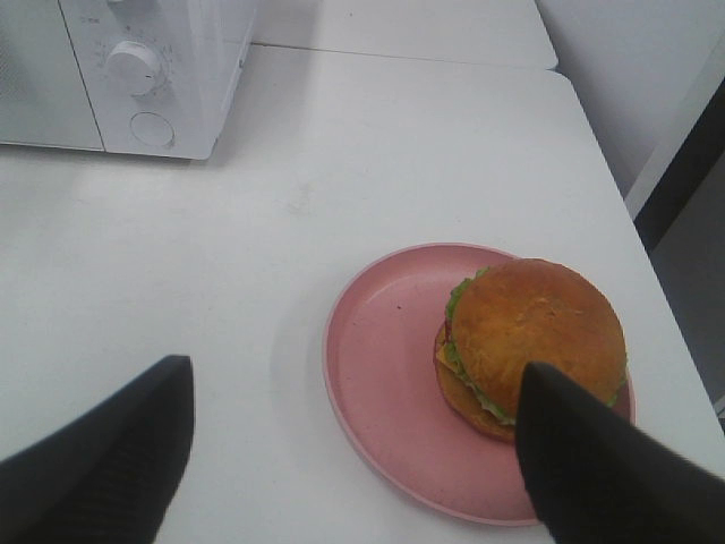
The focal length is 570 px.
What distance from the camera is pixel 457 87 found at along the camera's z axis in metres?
0.659

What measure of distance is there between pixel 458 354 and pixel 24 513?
0.290 meters

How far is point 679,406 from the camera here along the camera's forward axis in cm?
39.5

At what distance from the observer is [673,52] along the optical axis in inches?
22.63

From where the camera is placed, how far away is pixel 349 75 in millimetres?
660

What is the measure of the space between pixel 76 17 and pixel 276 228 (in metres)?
0.214

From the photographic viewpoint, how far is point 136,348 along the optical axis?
0.395m

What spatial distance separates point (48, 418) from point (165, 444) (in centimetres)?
31.4

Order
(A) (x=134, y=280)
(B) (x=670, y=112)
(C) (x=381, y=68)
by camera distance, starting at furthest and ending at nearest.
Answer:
(C) (x=381, y=68)
(B) (x=670, y=112)
(A) (x=134, y=280)

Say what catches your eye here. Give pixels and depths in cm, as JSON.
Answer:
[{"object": "burger", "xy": [532, 338], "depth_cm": 30.8}, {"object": "round pink plate", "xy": [385, 341], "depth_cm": 40.4}]

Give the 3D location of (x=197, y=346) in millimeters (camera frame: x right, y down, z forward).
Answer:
(-116, 67, 399)

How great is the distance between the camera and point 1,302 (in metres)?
0.414

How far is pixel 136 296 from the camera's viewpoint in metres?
0.425

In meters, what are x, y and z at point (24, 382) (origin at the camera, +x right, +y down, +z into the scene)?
(-0.221, 0.086, 0.373)

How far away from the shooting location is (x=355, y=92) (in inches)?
25.11

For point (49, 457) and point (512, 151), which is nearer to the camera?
point (49, 457)

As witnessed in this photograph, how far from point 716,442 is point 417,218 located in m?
0.273

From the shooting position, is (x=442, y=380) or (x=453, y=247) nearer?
(x=442, y=380)
